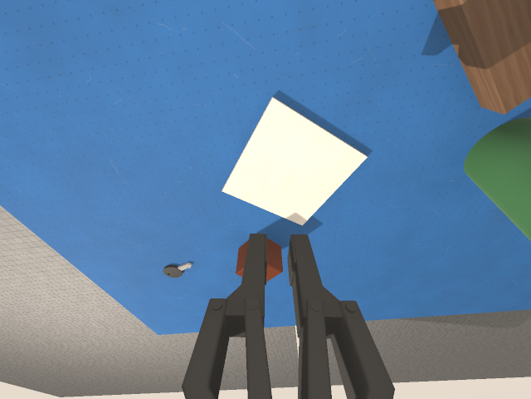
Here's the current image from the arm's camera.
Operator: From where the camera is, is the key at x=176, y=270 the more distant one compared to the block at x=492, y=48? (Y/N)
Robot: Y
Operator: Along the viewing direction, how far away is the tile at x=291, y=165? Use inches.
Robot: The depth of the tile at x=291, y=165 is 7.6in.
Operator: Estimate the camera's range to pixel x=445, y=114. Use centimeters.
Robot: The camera sees pixel x=445, y=114 at a depth of 17.0cm.
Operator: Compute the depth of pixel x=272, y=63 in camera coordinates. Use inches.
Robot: The estimated depth of pixel x=272, y=63 from the camera is 5.8in.
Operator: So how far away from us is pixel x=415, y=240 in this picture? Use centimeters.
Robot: Relative to the camera, pixel x=415, y=240 sits at a depth of 26.7cm.
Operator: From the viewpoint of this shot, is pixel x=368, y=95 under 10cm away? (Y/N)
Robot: N
